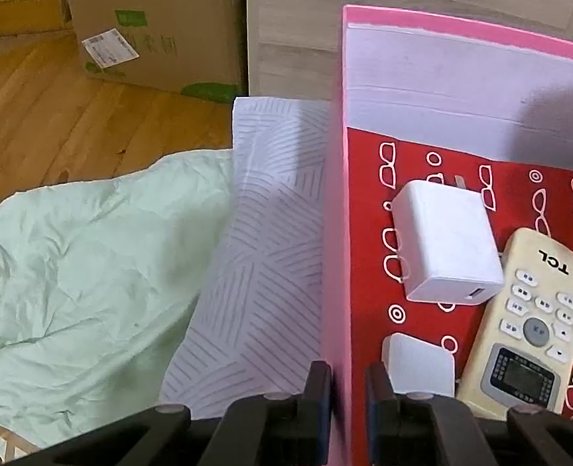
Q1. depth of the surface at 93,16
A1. 77.7 cm

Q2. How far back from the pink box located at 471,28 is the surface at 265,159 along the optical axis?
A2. 8.9 cm

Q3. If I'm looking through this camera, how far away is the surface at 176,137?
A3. 83.6 cm

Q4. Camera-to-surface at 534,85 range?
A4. 26.7 cm

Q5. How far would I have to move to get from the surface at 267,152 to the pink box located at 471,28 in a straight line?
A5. 15.9 cm

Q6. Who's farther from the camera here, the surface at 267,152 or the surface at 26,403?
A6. The surface at 26,403

